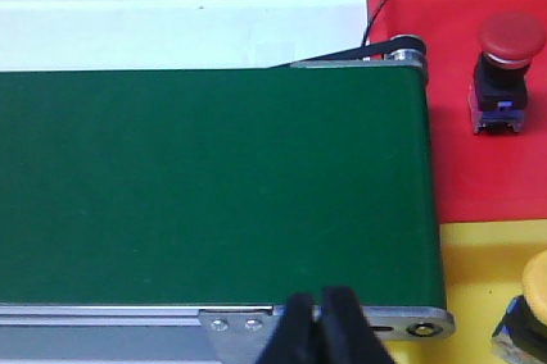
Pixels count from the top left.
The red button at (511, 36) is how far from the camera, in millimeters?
358mm
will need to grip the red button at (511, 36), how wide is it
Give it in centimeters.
3.7cm
